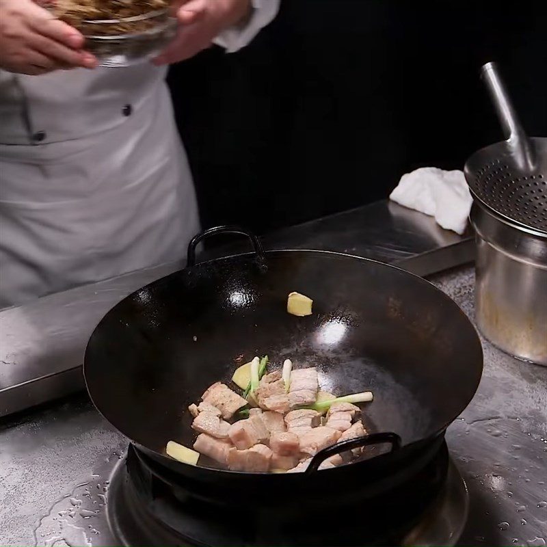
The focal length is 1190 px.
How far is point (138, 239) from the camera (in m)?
1.84
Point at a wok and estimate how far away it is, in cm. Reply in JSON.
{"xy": [253, 323], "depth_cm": 146.4}
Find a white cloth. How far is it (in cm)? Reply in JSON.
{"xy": [436, 195], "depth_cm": 180.3}
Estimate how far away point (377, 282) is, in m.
1.44
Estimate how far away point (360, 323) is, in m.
1.45
